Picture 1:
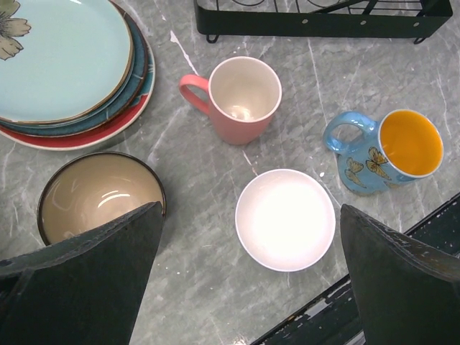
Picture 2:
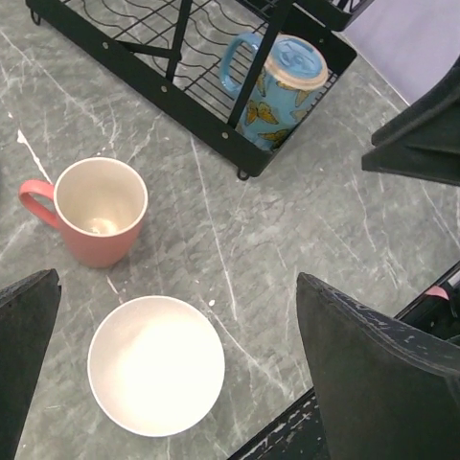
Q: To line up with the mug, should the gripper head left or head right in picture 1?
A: right
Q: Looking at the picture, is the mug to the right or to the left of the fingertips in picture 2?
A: left
